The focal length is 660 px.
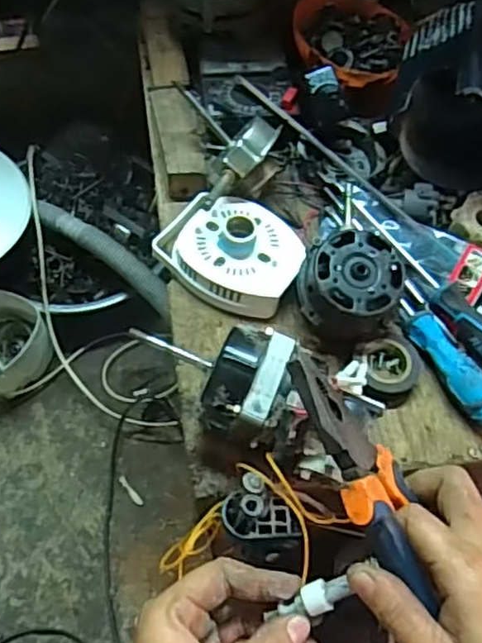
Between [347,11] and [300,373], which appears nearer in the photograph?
[300,373]

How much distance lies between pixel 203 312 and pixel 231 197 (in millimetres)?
114

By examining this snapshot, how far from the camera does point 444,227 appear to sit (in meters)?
0.64

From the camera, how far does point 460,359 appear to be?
55.5 centimetres

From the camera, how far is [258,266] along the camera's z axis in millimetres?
588

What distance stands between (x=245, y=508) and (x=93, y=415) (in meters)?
0.45

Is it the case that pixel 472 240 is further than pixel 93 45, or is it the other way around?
pixel 93 45

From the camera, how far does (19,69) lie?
34.99 inches

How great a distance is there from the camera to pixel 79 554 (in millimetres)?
799

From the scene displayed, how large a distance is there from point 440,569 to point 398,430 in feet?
0.77

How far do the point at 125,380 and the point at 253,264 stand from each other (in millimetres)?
401

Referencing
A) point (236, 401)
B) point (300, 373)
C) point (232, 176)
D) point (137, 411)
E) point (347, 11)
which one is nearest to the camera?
point (300, 373)

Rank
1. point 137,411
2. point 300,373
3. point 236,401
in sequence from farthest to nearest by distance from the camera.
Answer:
point 137,411 → point 236,401 → point 300,373

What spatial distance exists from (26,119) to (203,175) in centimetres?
42.6

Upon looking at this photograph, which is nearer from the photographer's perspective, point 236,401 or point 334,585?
point 334,585

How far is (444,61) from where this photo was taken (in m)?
0.57

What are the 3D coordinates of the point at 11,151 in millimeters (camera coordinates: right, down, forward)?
(-339, -251, 950)

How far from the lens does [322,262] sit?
0.55 metres

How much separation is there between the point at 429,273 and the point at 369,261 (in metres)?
0.10

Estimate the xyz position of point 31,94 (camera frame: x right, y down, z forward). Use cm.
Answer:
(-29.9, -32.4, 91.6)

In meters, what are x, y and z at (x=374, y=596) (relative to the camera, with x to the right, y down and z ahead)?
(0.063, 0.130, 0.320)

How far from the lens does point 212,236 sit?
59.5cm

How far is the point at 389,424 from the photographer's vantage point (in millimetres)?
549
